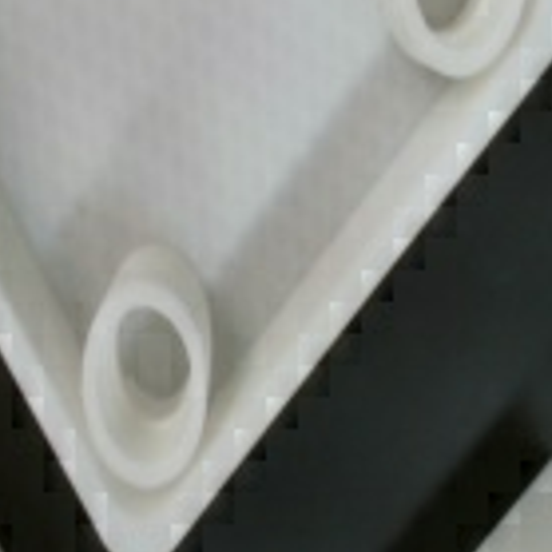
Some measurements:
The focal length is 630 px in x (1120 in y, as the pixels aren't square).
Q1. Distance from pixel (x=327, y=113) to pixel (x=196, y=260)? I need it in m. Leave out the unit.
A1. 0.046

Q2. How far is pixel (x=355, y=49) from where the picture was taken? I need it in m. Leave out the unit.
A2. 0.183

Q3. If I'm looking through this camera, how far away is pixel (x=196, y=260)? I need it in m. Leave out the unit.
A3. 0.190

Q4. What's the length of the vector from pixel (x=355, y=49) to pixel (x=144, y=367)? I need it in m. Leave out the unit.
A4. 0.083

